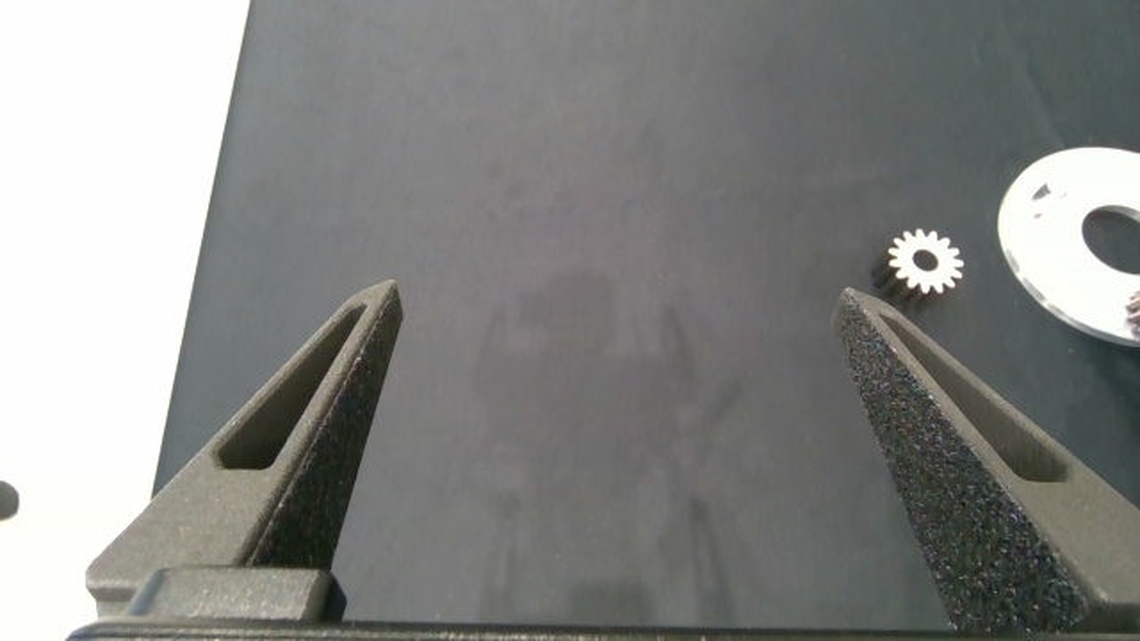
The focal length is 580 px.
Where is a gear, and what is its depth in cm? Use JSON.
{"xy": [920, 267], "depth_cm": 34.8}
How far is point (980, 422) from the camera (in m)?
0.092
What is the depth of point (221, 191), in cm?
41.4
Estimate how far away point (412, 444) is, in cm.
34.2
